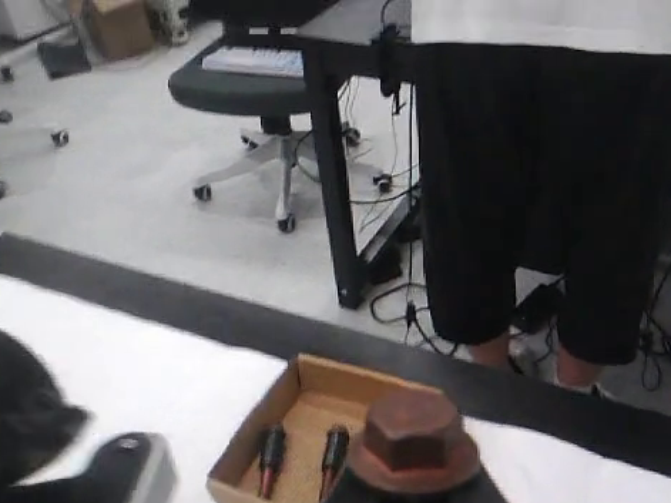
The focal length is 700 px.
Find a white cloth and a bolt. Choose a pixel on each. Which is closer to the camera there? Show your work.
White cloth: pixel (644, 27), depth ≈ 84.4 cm
Bolt: pixel (413, 428), depth ≈ 9.9 cm
Comparison: 9.9 < 84.4
Closer to the camera: bolt
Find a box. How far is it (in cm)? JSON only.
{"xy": [318, 395], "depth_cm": 68.4}
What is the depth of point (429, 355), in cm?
72.7
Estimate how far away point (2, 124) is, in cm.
272.2
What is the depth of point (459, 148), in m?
1.015
